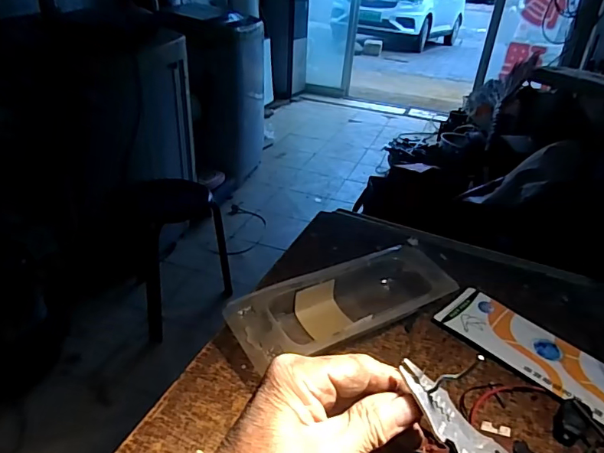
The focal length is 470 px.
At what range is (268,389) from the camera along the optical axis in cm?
24.4

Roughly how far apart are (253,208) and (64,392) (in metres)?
1.343

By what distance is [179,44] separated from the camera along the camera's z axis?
1821mm

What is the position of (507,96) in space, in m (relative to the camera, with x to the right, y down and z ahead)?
(1.053, -0.667, 2.405)

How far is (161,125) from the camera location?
1.783m

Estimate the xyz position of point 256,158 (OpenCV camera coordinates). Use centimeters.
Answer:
(-27.5, -40.9, 279.0)

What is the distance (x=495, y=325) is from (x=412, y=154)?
245.2cm

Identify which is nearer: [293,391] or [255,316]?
[293,391]

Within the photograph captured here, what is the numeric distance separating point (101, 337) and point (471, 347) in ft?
4.564

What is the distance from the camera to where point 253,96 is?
2651 mm

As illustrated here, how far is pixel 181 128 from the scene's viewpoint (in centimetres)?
192.2

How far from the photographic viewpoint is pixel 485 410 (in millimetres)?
414

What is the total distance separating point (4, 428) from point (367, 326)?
128.5 cm

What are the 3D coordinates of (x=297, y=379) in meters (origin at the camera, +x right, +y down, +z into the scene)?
(-0.002, 0.080, 0.243)

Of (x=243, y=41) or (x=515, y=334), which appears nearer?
(x=515, y=334)

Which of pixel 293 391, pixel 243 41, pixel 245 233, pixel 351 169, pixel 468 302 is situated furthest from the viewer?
pixel 351 169

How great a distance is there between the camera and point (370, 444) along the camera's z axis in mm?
239

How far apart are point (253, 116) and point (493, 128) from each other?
1295 millimetres

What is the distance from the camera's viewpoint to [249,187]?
2651 millimetres

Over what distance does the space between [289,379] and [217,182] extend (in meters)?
2.206

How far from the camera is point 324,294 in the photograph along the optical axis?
504 millimetres

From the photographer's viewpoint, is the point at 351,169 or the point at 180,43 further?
the point at 351,169

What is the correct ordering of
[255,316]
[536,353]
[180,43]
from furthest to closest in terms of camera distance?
[180,43] > [536,353] > [255,316]
